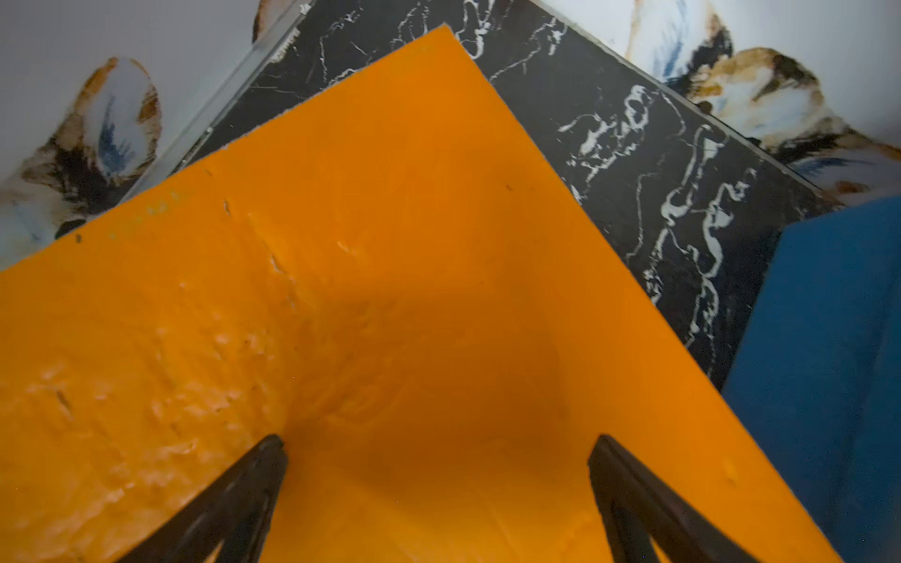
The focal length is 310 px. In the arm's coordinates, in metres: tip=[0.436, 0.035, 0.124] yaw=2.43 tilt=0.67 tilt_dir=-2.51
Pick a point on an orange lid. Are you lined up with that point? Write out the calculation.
Orange lid: pixel (390, 245)
Spot straight below the gripper: (409, 389)
Gap right in the picture: about -0.016 m
Gap up in the picture: about 0.063 m
Picture right, in the arm's axes = (cos(yaw), sin(yaw)) = (cos(2.43), sin(2.43)) = (-0.757, 0.653)
Picture up, in the arm's axes = (-sin(yaw), cos(yaw)) = (-0.653, -0.757)
Move = gap right * picture right + gap up * picture up = -0.016 * (-0.757, 0.653) + 0.063 * (-0.653, -0.757) = (-0.029, -0.058) m
Goal = tip + move = (0.436, 0.035) + (-0.029, -0.058) = (0.407, -0.023) m
Length of the move = sqrt((-0.029)^2 + (-0.058)^2) = 0.065 m
Lined up (within 0.02 m)? 0.065 >= 0.02, so no
